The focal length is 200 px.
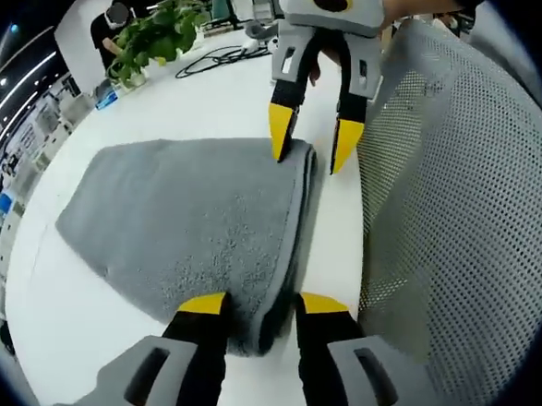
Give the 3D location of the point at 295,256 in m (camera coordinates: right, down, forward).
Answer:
(0.017, 0.038, 0.135)

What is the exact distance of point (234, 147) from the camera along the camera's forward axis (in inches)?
7.61

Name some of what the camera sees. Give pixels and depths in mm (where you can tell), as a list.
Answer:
- white table [222,101]: 293 mm
- grey towel [185,221]: 151 mm
- cable [222,60]
- plant [152,37]

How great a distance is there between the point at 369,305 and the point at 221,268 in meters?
0.111

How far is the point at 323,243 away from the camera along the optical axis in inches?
5.69

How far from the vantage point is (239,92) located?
0.304 metres

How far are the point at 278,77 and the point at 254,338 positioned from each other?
19.3 centimetres

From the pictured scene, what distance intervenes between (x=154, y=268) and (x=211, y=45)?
1.090 meters

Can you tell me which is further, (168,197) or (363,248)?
(168,197)

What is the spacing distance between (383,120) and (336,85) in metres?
0.147

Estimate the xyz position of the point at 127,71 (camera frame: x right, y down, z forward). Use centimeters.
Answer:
(-48.1, -44.6, 41.0)

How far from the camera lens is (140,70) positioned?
49.1cm

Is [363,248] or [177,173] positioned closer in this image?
[363,248]

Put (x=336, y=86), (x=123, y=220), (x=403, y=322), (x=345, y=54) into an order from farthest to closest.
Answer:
1. (x=336, y=86)
2. (x=123, y=220)
3. (x=345, y=54)
4. (x=403, y=322)

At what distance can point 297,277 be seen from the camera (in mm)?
133

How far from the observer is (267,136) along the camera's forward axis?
0.728 feet

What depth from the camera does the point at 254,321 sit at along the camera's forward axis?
10.3 centimetres

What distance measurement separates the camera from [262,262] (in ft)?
0.414
